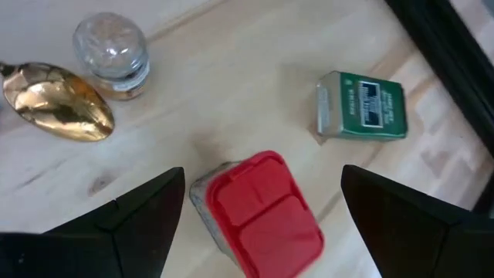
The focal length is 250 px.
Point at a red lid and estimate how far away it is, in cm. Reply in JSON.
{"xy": [258, 207], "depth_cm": 12.7}
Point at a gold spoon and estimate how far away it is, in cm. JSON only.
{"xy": [52, 97], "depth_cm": 16.3}
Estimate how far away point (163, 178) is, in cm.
9.3
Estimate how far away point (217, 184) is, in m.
0.12
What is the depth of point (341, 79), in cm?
22.5
